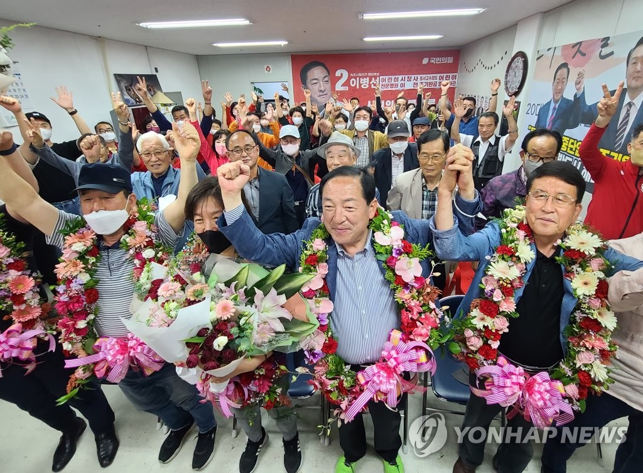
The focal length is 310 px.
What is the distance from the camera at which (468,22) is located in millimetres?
7211

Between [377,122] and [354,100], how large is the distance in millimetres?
1956

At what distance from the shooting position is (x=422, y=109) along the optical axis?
712 cm

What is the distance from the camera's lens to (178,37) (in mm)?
7652

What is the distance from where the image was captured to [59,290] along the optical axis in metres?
1.75

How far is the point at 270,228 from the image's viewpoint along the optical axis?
2613 millimetres

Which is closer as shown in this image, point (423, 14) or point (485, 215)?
point (485, 215)

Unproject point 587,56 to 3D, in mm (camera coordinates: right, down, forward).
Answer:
(4113, -2782, 4805)

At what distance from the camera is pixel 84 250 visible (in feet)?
5.74

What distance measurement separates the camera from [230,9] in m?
5.49

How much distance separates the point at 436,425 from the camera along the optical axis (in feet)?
7.41

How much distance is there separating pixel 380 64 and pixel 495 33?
421 cm

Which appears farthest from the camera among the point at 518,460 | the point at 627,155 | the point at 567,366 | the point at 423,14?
the point at 423,14

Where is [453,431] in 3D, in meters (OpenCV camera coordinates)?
(0.95, 1.41, 2.24)

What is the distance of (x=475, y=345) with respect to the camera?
158 cm

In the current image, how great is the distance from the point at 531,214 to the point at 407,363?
37.1 inches

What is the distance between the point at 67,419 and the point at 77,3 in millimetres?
5639

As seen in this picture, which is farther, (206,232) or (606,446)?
(606,446)

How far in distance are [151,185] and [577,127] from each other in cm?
622

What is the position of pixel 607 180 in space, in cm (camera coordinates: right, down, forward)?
(222, -43, 241)

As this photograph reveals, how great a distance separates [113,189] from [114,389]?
6.90 ft

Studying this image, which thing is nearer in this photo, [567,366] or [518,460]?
[567,366]

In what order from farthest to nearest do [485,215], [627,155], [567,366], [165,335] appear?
[627,155]
[485,215]
[567,366]
[165,335]
